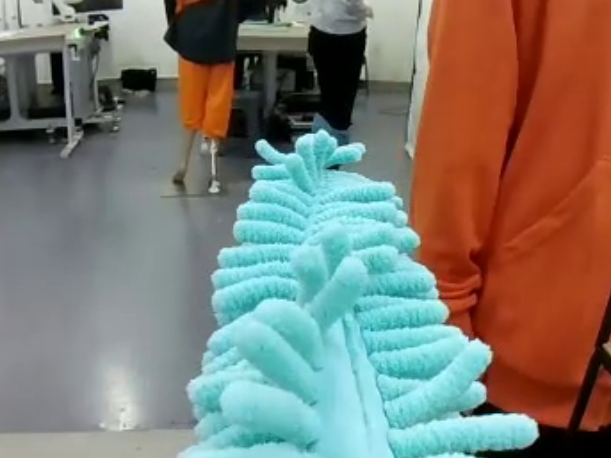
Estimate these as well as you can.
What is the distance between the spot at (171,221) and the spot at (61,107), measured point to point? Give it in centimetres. 189 centimeters
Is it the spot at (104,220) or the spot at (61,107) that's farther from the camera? The spot at (61,107)
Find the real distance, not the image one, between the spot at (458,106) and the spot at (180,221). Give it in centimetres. 265 centimeters
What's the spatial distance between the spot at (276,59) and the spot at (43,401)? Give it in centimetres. 324 centimeters
